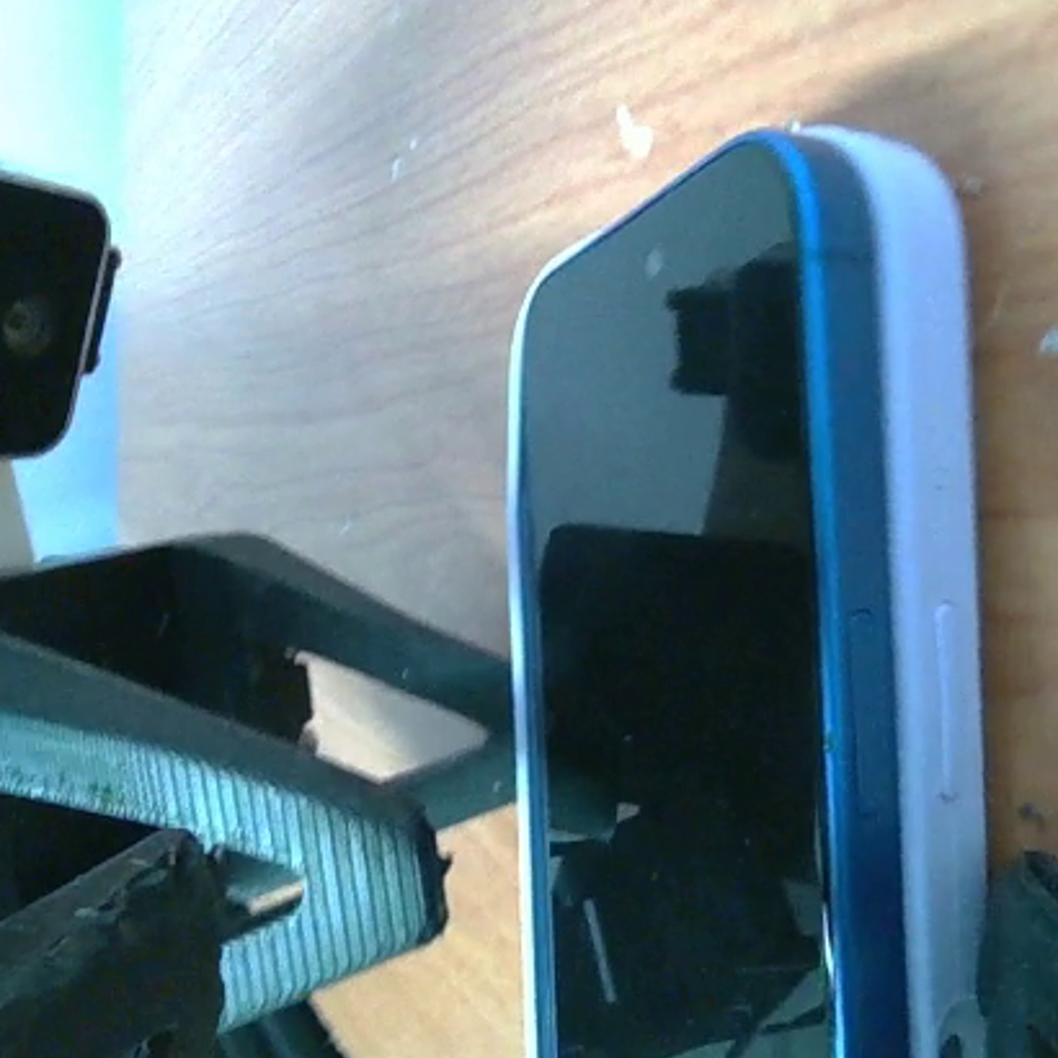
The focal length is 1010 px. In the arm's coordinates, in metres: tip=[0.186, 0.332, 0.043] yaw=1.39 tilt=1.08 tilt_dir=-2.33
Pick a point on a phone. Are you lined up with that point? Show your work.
Phone: pixel (749, 654)
Going straight down, the gripper lands at: (730, 857)
Offset right in the picture: about 0.004 m
Offset up in the picture: about 0.022 m
Picture right, in the arm's axes = (cos(yaw), sin(yaw)) = (cos(1.39), sin(1.39)) = (0.180, 0.984)
Picture up, in the arm's axes = (-sin(yaw), cos(yaw)) = (-0.984, 0.180)
Move = offset right * picture right + offset up * picture up = 0.004 * (0.180, 0.984) + 0.022 * (-0.984, 0.180) = (-0.021, 0.008) m
Goal = tip + move = (0.186, 0.332) + (-0.021, 0.008) = (0.165, 0.340) m
Distance to move = sqrt((-0.021)^2 + 0.008^2) = 0.022 m
Lined up (within 0.02 m)? 0.022 >= 0.02, so no
